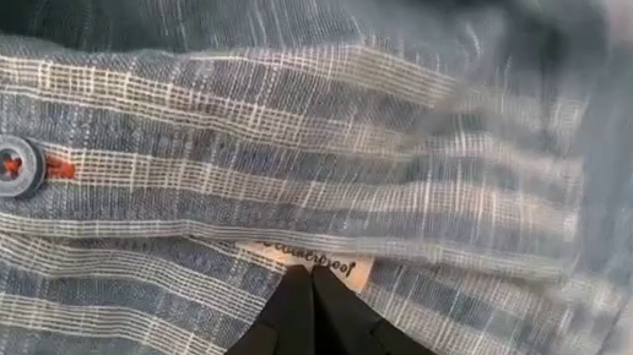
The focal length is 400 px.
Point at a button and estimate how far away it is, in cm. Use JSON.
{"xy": [12, 159], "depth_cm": 9.9}
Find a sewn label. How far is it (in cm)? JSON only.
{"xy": [350, 267], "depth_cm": 11.5}
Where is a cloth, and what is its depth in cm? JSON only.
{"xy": [465, 191], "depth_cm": 11.7}
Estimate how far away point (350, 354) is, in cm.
6.4
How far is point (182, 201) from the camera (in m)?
0.11
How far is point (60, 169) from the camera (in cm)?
10.0
